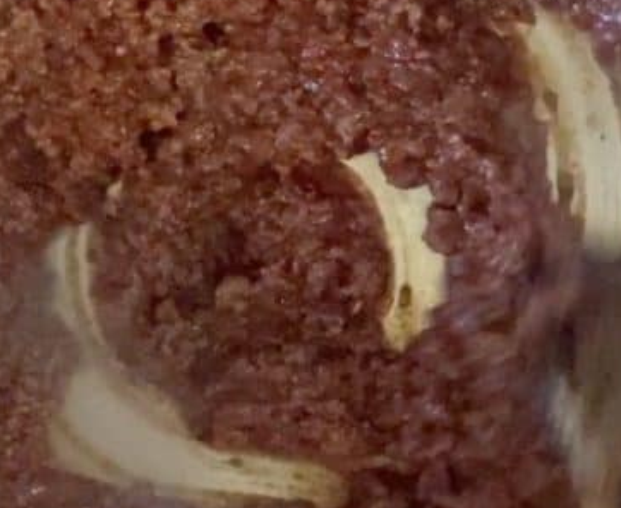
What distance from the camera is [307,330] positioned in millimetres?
759

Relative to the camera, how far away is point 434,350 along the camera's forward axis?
0.75 metres

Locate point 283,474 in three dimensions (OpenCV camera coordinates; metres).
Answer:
(-0.01, 0.12, 0.76)

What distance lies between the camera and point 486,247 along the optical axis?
751 millimetres

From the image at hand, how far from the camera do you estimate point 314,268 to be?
0.76 metres

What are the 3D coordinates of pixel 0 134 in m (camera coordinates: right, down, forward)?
(-0.15, -0.06, 0.68)

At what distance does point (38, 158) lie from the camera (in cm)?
70

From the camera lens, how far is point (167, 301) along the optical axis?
2.49 feet

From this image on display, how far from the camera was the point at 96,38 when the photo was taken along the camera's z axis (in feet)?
2.22

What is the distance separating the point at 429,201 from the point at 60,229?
20cm

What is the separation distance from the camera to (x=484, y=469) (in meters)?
0.72

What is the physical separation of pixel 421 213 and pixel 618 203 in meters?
0.11

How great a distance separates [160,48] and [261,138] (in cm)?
7

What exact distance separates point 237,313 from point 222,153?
9 centimetres

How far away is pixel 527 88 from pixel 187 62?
0.18 m

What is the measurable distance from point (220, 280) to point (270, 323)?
36 mm

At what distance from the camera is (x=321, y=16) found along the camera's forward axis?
0.69 m

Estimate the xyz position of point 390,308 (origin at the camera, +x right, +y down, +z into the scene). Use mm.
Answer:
(45, 30, 769)
